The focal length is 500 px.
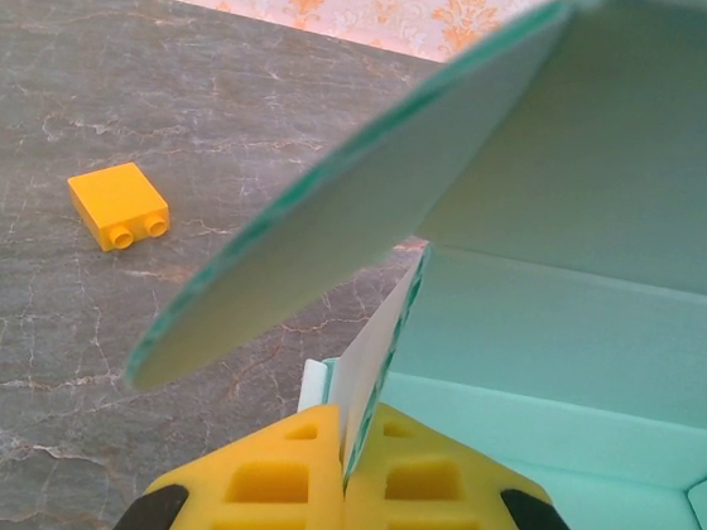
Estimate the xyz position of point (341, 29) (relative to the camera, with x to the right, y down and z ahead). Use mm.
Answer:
(-11, -214, 443)

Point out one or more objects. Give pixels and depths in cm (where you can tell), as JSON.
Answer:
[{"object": "paper box", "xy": [544, 327]}, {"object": "orange block", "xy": [119, 206], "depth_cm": 21.7}]

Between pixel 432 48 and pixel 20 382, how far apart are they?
410mm

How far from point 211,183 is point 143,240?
54mm

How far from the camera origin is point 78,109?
288mm

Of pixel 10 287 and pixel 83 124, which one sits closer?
pixel 10 287

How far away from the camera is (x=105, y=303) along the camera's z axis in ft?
0.65

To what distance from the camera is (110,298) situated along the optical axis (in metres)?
0.20

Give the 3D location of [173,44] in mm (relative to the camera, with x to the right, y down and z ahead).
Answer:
(-138, -169, 370)

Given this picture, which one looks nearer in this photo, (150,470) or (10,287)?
(150,470)

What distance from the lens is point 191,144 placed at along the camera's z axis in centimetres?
28.6

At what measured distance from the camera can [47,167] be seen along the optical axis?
24.8cm

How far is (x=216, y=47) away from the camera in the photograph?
0.38m

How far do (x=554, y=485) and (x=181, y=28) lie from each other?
405mm

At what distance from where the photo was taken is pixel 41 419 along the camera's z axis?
0.16 m

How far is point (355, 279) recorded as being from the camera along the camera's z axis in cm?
23.8

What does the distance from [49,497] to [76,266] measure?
0.317 ft

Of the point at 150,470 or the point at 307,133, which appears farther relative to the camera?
the point at 307,133
